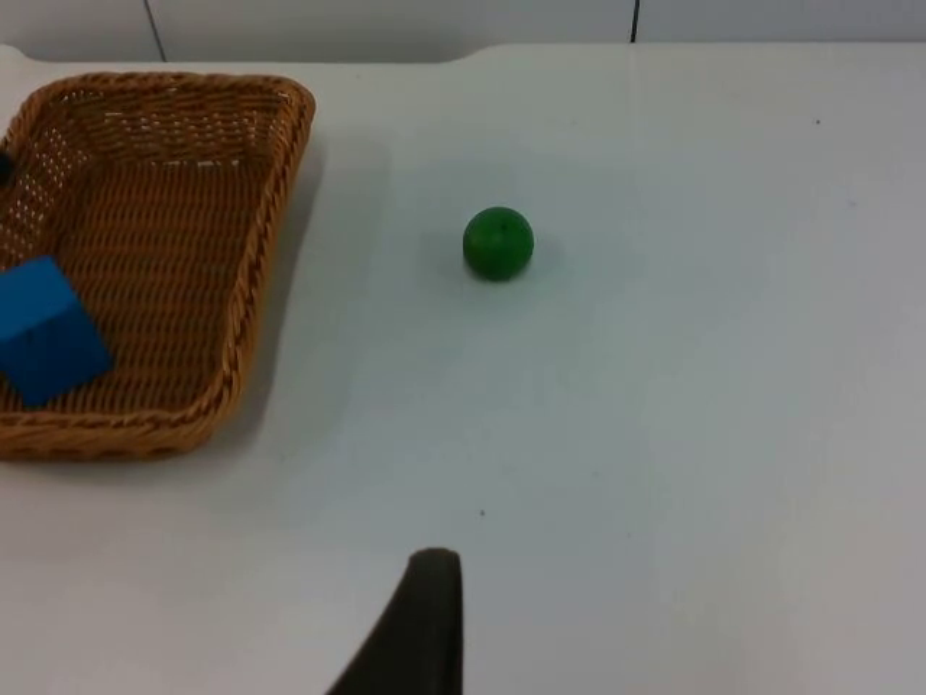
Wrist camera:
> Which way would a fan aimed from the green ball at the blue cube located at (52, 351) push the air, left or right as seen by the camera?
left
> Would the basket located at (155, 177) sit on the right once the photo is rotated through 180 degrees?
yes
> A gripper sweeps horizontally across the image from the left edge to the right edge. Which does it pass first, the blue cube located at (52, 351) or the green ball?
the blue cube
